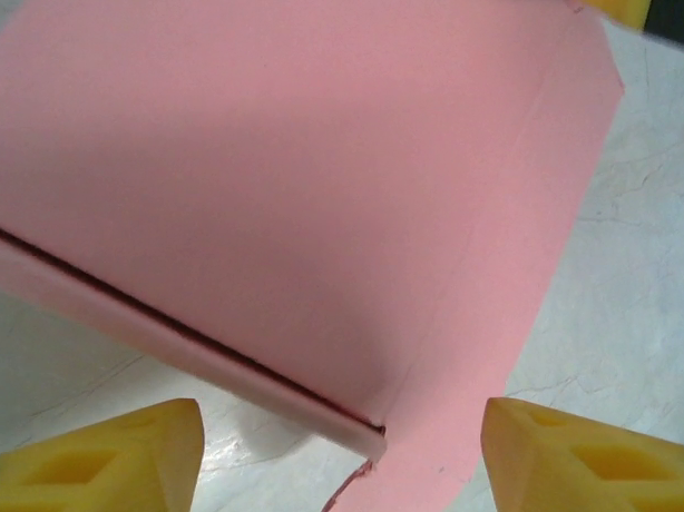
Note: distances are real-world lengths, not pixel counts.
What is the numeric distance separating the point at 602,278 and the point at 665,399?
116mm

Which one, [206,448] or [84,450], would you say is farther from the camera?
[206,448]

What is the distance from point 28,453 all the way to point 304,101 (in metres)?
0.079

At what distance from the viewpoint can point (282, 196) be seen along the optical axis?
0.088m

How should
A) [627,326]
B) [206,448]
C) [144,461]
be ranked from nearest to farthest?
[144,461], [206,448], [627,326]

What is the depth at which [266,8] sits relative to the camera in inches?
3.42

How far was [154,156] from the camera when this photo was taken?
0.077 m

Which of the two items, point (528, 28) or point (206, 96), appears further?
point (528, 28)

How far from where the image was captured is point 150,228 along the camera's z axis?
7.6 centimetres

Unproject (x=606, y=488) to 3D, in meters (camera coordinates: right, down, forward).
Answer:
(0.035, 0.031, 0.058)

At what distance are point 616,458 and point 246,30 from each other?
0.331 feet

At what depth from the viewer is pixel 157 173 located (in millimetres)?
77

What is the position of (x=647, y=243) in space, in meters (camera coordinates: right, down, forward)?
(0.180, -0.008, 0.256)

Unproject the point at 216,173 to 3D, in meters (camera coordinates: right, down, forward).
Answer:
(-0.023, -0.016, 0.082)

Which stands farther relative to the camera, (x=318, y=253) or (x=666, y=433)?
(x=666, y=433)

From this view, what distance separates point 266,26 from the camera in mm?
87

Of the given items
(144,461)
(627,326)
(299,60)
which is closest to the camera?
(144,461)

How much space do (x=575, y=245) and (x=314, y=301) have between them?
0.175 meters

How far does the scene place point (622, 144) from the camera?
0.774ft

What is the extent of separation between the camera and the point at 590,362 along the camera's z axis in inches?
8.99

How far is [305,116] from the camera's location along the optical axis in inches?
3.55

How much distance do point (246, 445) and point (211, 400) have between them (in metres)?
0.019

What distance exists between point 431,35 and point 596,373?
0.674 feet
